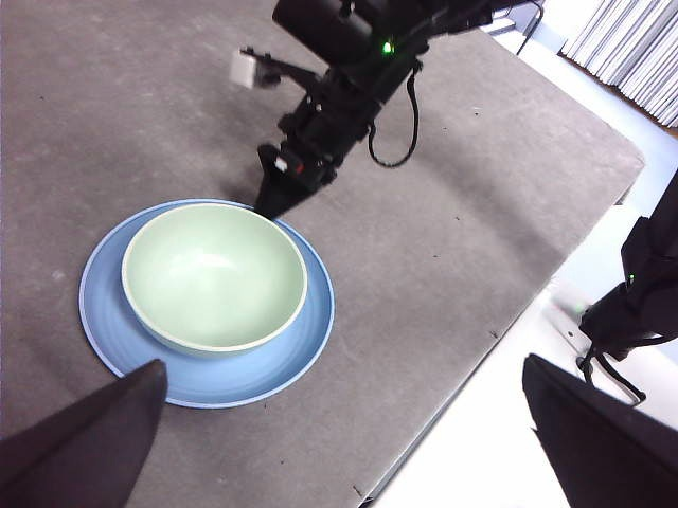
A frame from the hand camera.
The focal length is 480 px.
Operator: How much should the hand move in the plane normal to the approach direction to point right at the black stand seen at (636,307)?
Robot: right by 28.0 cm, then down by 14.2 cm
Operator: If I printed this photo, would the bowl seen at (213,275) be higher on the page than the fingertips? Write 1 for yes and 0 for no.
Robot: 1
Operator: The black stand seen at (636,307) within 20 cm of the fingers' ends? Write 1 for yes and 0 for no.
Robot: 0
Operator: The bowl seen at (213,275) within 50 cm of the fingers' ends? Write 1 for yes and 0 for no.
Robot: 1
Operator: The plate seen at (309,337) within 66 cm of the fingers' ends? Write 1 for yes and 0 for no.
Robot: 1
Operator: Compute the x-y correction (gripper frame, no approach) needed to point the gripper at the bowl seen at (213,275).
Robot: left by 12.0 cm, then down by 9.6 cm
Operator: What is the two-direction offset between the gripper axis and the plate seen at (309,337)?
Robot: left by 3.3 cm, then down by 14.0 cm
